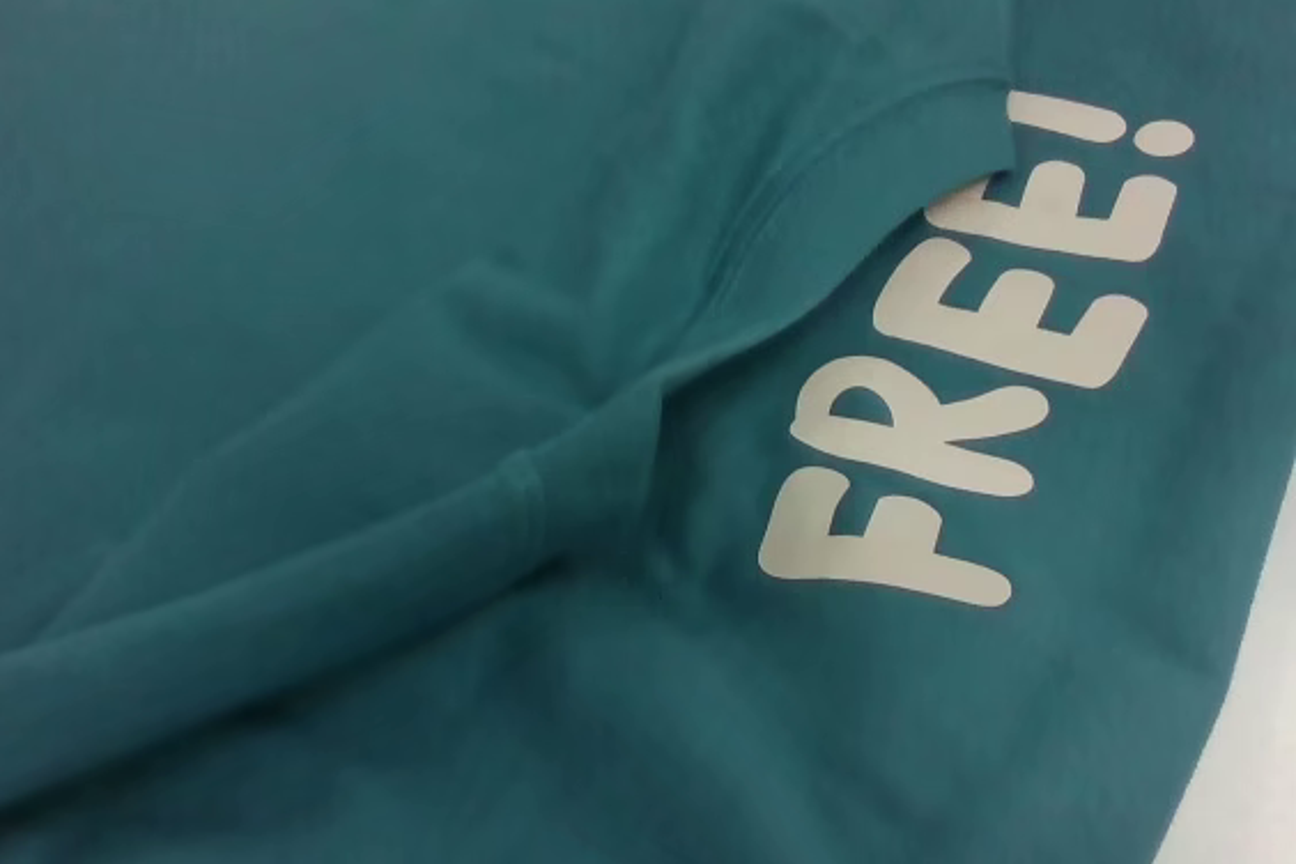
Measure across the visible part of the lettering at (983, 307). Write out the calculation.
True size ≈ 5.1 cm
Endpoints: (891, 278), (1125, 354)
Size in pixels = √((1125 - 891)² + (354 - 278)²) = 246 px
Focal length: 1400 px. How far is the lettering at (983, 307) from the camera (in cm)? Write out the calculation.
Distance = focal length × true size / size in pixels = 1400 × 5.1 / 246 = 29.0 cm
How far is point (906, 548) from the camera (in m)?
0.263
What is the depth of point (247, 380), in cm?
30.4
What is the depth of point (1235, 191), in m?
0.317
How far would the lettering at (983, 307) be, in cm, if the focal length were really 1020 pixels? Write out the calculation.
Distance = focal length × true size / size in pixels = 1020 × 5.1 / 246 = 21.1 cm
